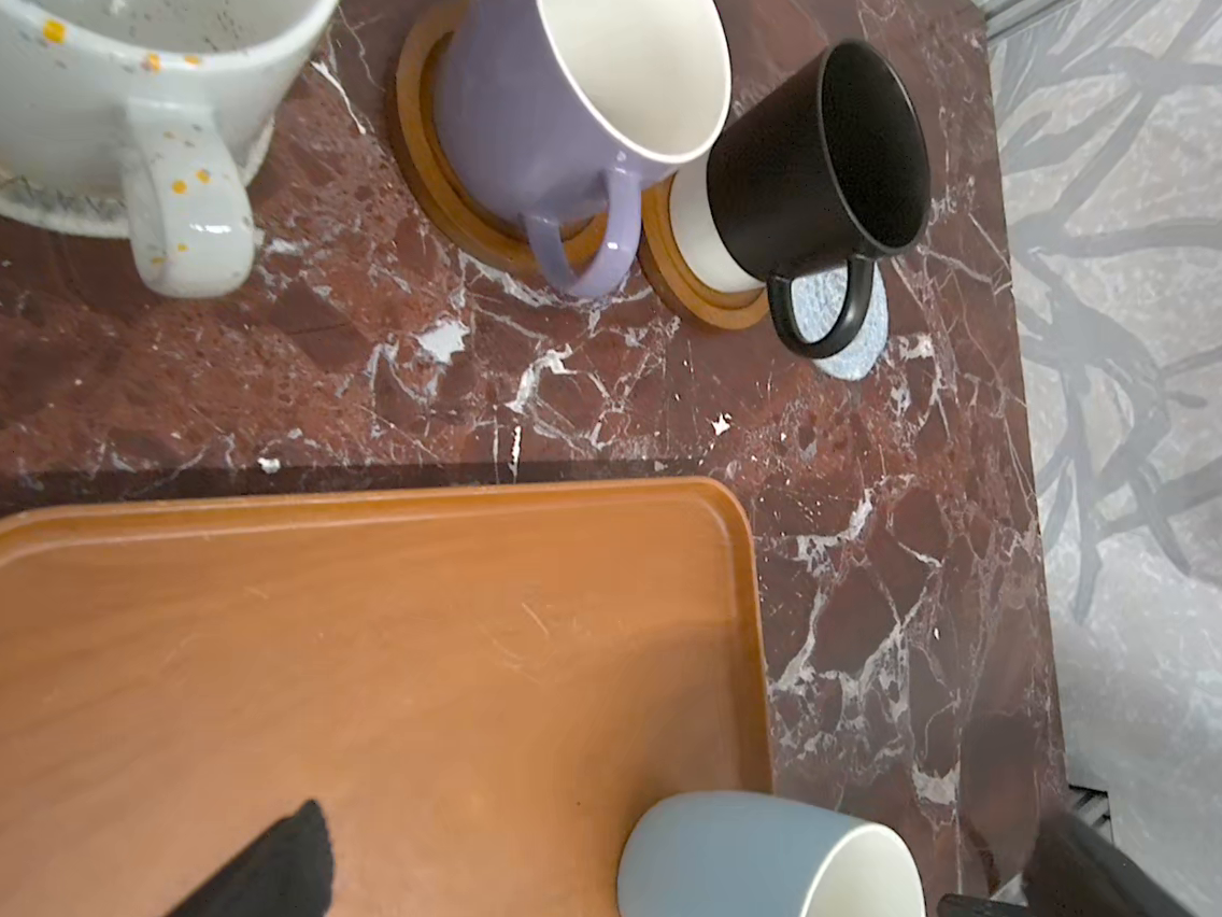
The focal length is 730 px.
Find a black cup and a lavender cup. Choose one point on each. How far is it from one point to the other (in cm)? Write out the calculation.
Black cup: pixel (820, 169), depth ~ 29.3 cm
Lavender cup: pixel (633, 75), depth ~ 30.5 cm
Gap in the image plane ~ 8.6 cm
Depth gap = 30.5 - 29.3 = 1.2 cm
Straight-line distance = sqrt(gap in the image plane**2 + depth gap**2) = sqrt(8.6**2 + 1.2**2) = 8.7 cm
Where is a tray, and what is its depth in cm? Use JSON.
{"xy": [482, 667], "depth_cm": 28.0}
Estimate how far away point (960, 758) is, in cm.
51.5
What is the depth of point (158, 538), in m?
0.216
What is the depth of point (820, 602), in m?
0.431
